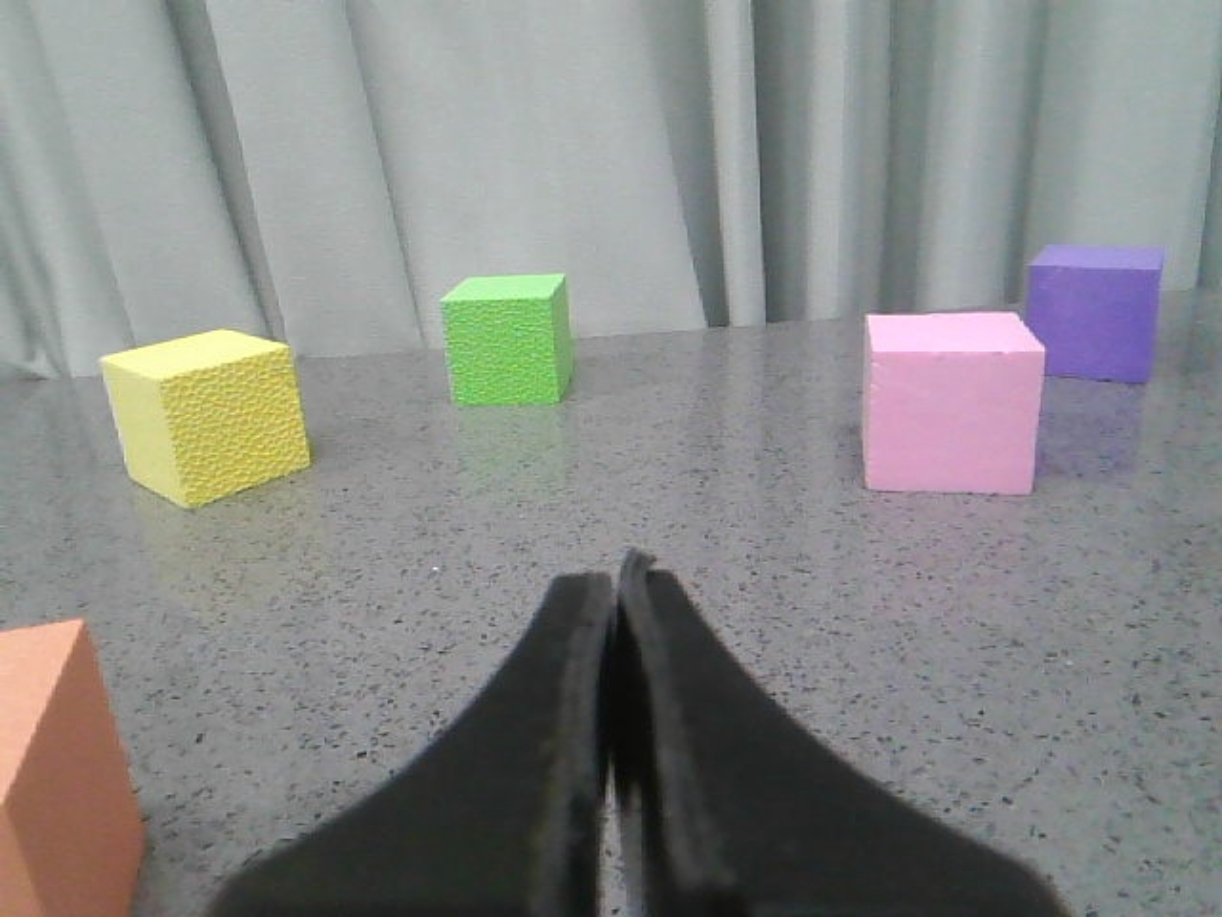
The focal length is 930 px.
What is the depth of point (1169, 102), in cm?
63.1
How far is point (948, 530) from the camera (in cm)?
34.8
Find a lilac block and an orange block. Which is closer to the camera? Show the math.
Lilac block: at (1093, 297), depth: about 48.4 cm
Orange block: at (69, 816), depth: about 18.1 cm
Comparison: 18.1 < 48.4
Closer to the camera: orange block
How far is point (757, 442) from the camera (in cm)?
44.1
